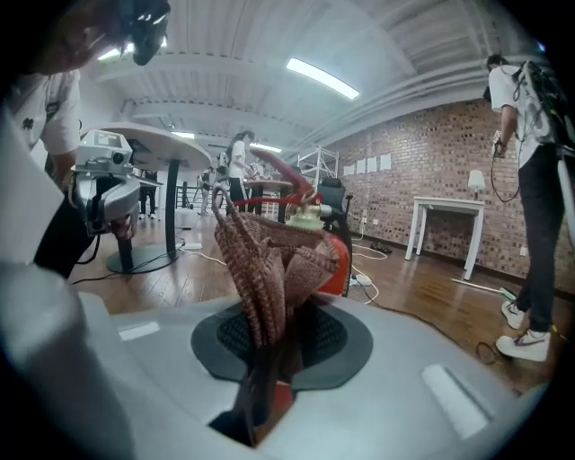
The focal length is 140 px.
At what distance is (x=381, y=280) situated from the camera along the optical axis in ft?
2.46

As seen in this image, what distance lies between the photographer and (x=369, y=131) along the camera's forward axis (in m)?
1.96

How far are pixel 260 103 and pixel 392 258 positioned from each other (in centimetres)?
367.1

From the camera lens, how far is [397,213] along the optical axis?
1659 millimetres

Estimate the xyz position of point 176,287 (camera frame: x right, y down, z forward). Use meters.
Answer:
(-0.532, 0.289, 0.508)

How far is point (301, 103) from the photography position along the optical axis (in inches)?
88.13

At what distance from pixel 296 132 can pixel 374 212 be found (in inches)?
118.03

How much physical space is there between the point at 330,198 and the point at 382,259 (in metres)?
1.30

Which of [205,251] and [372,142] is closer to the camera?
[205,251]

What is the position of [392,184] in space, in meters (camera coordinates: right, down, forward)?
(1.589, -0.654, 1.717)

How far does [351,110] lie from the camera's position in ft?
6.07

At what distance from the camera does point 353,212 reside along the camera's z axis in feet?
7.95

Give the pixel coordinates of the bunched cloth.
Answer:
[269,260]

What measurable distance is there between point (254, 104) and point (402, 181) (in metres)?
3.28

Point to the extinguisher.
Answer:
(340, 257)

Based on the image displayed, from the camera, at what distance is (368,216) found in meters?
2.12

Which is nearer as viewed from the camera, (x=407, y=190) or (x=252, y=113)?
(x=407, y=190)

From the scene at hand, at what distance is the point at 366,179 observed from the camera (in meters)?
2.16

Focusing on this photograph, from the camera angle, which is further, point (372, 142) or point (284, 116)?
point (284, 116)
